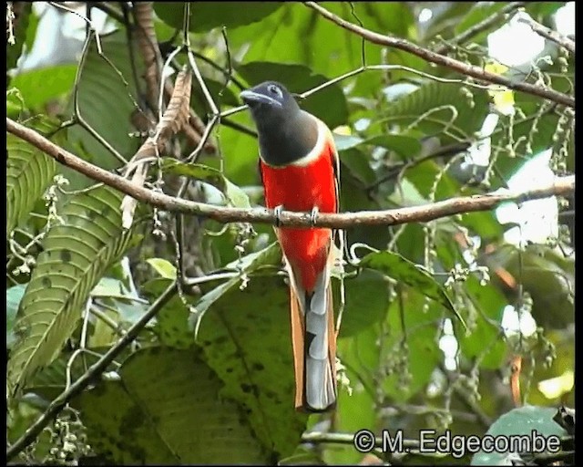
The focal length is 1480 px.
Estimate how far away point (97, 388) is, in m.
1.402
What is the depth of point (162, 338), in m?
1.409
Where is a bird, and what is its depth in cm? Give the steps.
Position in the image: (302, 248)
Edge pixels: (281, 84), (324, 409)
Apparent size = sqrt((324 - 281)**2 + (409 - 84)**2) = 328 px
Physical size ~ 29.2 cm
Depth = focal length * physical size / apparent size = 1480 * 29.2 / 328 = 131.8 cm
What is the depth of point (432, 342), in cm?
153.3
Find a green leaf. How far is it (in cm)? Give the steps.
Position in the image: (65, 280)
Edge pixels: (10, 393), (110, 189)
Apparent size = sqrt((110 - 10)**2 + (393 - 189)**2) = 227 px
Physical size ~ 20.7 cm
Depth = focal length * physical size / apparent size = 1480 * 20.7 / 227 = 135.0 cm
